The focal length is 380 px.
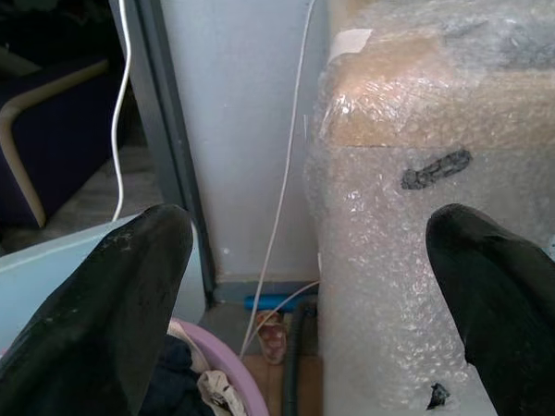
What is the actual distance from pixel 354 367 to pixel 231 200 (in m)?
0.647

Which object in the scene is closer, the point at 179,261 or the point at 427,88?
the point at 179,261

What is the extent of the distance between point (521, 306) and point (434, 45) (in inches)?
11.13

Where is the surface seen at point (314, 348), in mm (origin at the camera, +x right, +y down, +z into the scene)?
(98, 374, 994)

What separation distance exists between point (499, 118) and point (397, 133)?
72mm

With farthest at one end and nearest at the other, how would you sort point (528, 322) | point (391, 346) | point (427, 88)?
point (391, 346)
point (427, 88)
point (528, 322)

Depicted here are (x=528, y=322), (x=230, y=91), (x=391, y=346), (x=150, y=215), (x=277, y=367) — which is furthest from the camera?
(x=277, y=367)

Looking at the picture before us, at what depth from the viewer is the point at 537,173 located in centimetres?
27.3

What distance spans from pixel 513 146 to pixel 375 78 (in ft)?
0.375

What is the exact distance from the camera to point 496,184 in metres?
0.281

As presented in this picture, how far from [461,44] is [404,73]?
53 millimetres

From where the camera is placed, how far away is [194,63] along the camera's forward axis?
0.824 metres

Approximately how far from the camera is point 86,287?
0.207ft

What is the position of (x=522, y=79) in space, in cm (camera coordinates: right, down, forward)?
(17.8, -9.3, 26.4)

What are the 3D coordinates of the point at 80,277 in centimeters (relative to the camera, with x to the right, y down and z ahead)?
(-3.4, 1.2, 6.5)

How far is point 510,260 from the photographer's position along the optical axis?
6.9cm

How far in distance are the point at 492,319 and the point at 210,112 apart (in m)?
0.867

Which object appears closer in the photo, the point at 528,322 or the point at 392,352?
the point at 528,322

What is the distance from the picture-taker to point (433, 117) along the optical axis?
10.77 inches

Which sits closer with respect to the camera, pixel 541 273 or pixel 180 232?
pixel 541 273

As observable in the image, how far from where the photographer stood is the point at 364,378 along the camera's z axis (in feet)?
1.333

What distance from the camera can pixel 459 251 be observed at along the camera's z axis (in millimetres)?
84

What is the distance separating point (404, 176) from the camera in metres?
0.293
